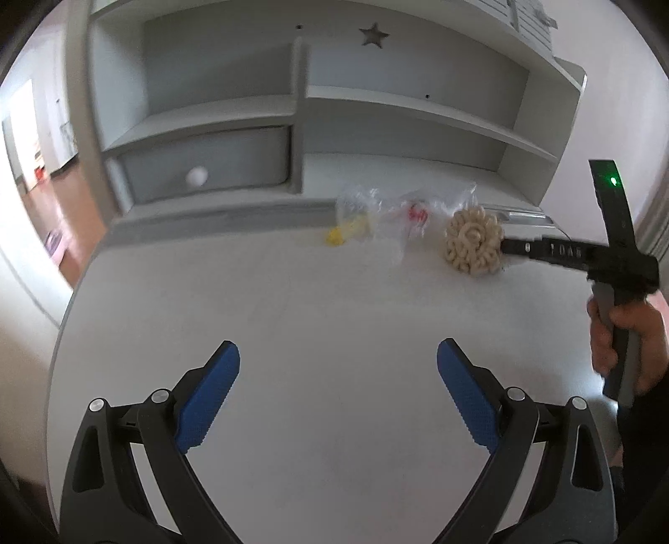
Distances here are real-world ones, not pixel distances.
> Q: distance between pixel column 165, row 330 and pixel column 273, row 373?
About 97 millimeters
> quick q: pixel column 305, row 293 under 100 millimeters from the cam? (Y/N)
N
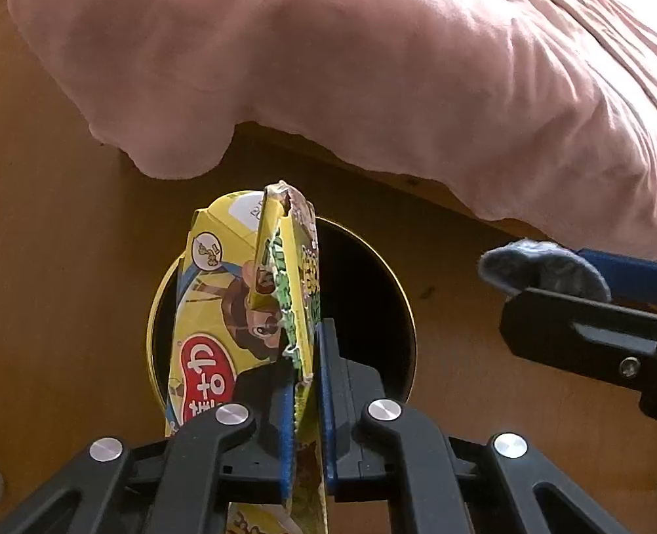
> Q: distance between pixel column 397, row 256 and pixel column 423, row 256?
About 57 millimeters
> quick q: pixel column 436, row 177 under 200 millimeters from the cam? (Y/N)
N
